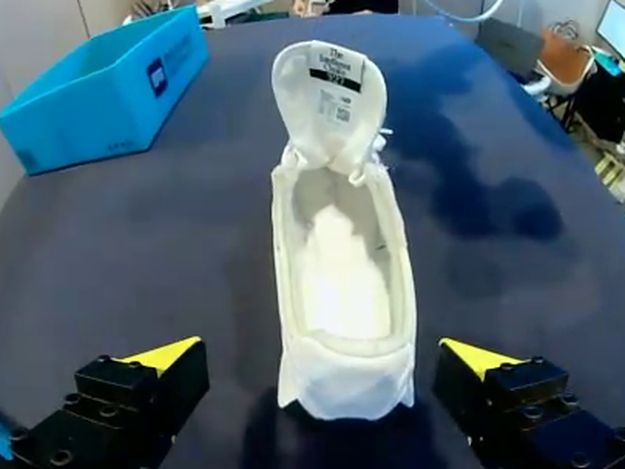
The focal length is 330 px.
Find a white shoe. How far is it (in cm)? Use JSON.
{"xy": [341, 244], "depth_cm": 26.6}
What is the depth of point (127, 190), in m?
0.364
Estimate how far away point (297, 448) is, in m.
0.180
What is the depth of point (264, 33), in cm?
75.1
